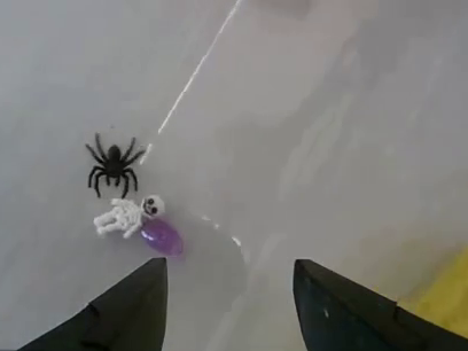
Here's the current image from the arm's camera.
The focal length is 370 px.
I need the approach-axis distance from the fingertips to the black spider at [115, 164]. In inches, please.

3.4 in

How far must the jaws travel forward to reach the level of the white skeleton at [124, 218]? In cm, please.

7.1 cm

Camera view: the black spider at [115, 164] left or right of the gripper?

left

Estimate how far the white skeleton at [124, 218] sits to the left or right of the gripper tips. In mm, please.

left 46 mm

